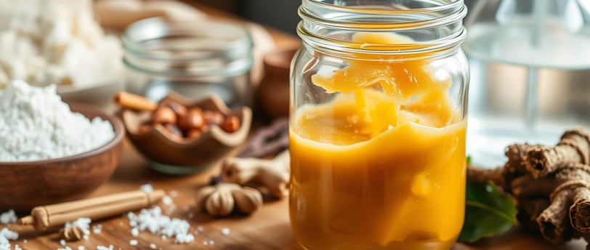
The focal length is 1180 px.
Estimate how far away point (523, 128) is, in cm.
76.5
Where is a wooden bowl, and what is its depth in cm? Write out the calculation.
Pixel: (190, 147)
Edge pixels: (132, 142), (248, 131)
Size in the image = sqrt((248 - 132)^2 + (142 - 131)^2) = 117 px
Real size ≈ 7.1 cm
Depth = focal length * real size / size in the image = 1180 * 7.1 / 117 = 71.6 cm
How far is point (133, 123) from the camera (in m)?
0.74
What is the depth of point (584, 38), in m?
0.72
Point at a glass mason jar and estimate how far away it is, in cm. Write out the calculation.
Pixel: (190, 59)
Edge pixels: (126, 52), (251, 67)
Size in the image = sqrt((251 - 126)^2 + (67 - 52)^2) = 126 px
Real size ≈ 8.5 cm
Depth = focal length * real size / size in the image = 1180 * 8.5 / 126 = 79.6 cm
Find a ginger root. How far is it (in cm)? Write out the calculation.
Pixel: (259, 173)
Edge pixels: (222, 168), (288, 176)
Size in the image = sqrt((288 - 222)^2 + (176 - 168)^2) = 66 px
Real size ≈ 3.9 cm
Depth = focal length * real size / size in the image = 1180 * 3.9 / 66 = 69.7 cm
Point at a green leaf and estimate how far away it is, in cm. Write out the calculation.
Pixel: (486, 212)
Edge pixels: (470, 242), (498, 189)
Size in the image = sqrt((498 - 470)^2 + (242 - 189)^2) = 60 px
Real size ≈ 3.3 cm
Depth = focal length * real size / size in the image = 1180 * 3.3 / 60 = 64.9 cm
